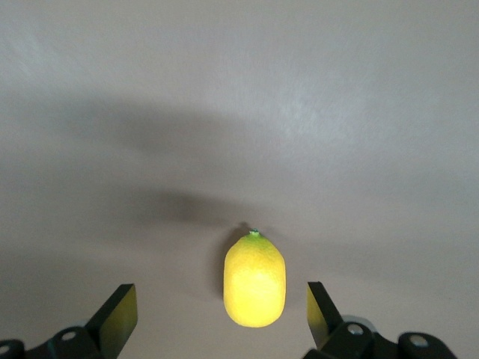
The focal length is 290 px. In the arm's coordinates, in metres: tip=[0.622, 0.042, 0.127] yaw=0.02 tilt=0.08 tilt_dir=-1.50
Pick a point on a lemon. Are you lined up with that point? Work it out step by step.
Lemon: pixel (254, 280)
Where the gripper would land: (228, 216)
Offset right in the image ≈ 0.022 m
Offset up in the image ≈ -0.036 m
Image right, in the arm's axes = (cos(yaw), sin(yaw)) = (cos(0.02), sin(0.02)) = (1.000, 0.020)
Image up, in the arm's axes = (-sin(yaw), cos(yaw)) = (-0.020, 1.000)
Move = offset right × image right + offset up × image up = 0.022 × (1.000, 0.020) + (-0.036) × (-0.020, 1.000) = (0.023, -0.036) m
New position = tip + move = (0.622, 0.042) + (0.023, -0.036) = (0.645, 0.006) m
Distance to move = √(0.023² + (-0.036)²) = 0.043 m
Lined up (within 0.02 m)? 0.043 ≥ 0.02, so no
